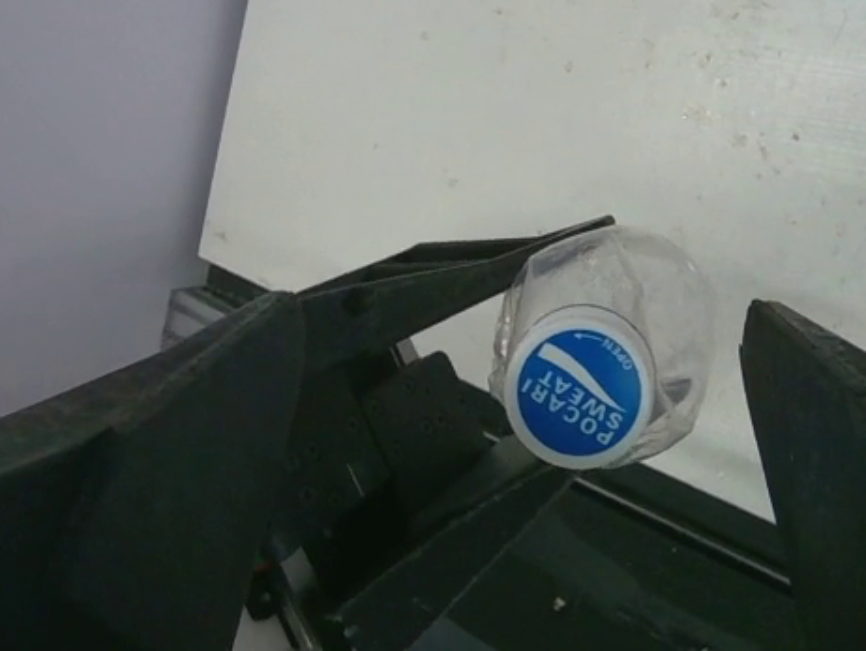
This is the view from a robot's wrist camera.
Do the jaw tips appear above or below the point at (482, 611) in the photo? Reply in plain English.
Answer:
The jaw tips appear above the point at (482, 611) in the photo.
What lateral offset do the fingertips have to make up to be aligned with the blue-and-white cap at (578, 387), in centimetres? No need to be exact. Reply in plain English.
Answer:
Seen from the wrist camera, the blue-and-white cap at (578, 387) is offset from the fingertips by 1 cm right.
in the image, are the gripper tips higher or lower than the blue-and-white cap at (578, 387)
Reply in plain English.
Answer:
In the image, the gripper tips appear higher than the blue-and-white cap at (578, 387).
